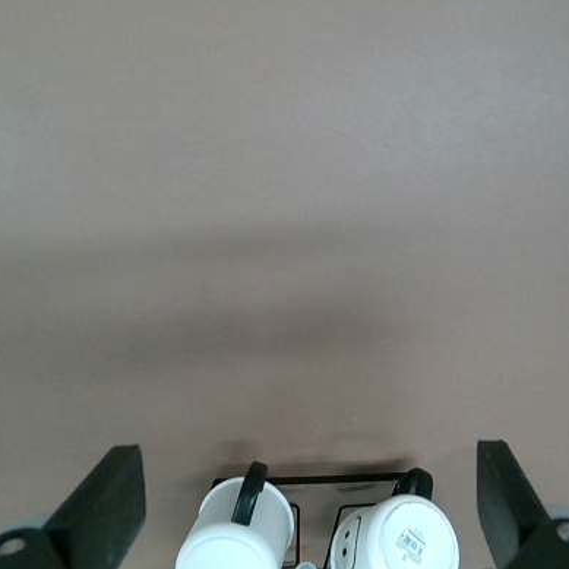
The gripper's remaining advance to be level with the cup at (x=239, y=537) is 28.0 cm.
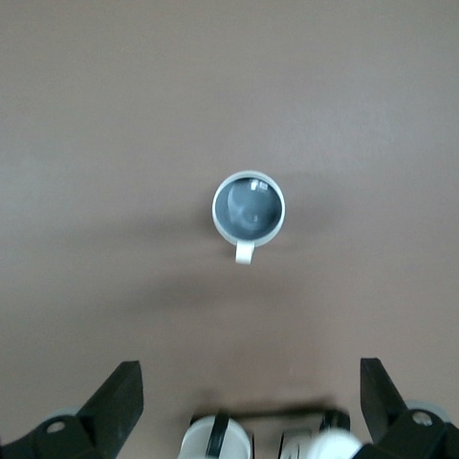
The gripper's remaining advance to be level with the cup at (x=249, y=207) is 33.3 cm.
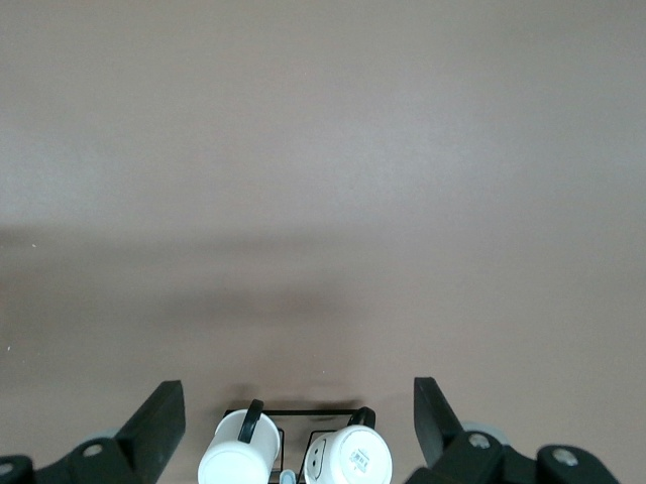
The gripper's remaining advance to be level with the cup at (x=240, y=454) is 28.1 cm.
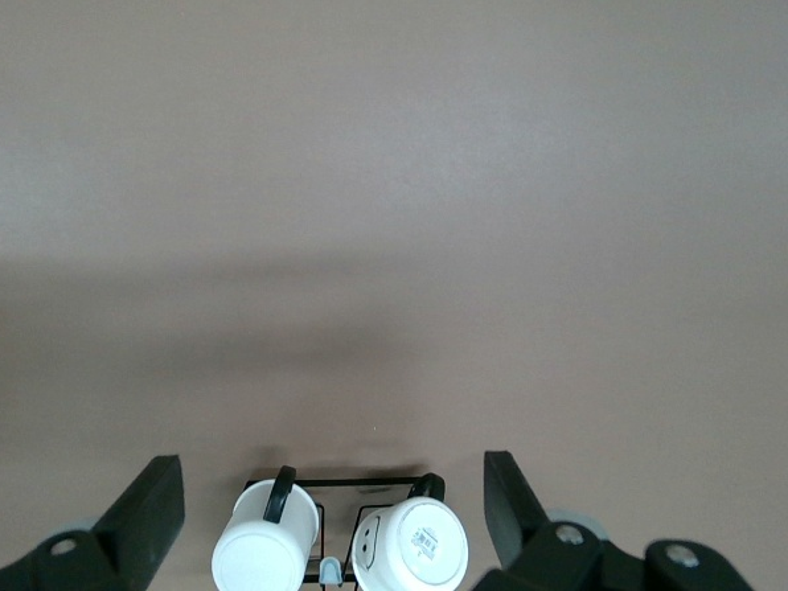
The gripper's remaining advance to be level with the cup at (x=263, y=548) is 27.5 cm.
